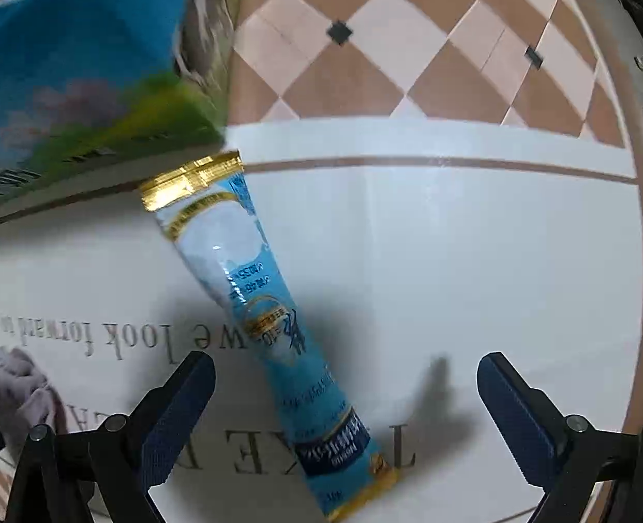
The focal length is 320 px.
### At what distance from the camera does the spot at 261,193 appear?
12.6 cm

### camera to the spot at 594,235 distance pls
12.1 cm

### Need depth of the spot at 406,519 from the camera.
12.5 cm

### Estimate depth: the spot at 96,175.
12.2 cm

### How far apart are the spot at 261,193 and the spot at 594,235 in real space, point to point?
16.5 cm

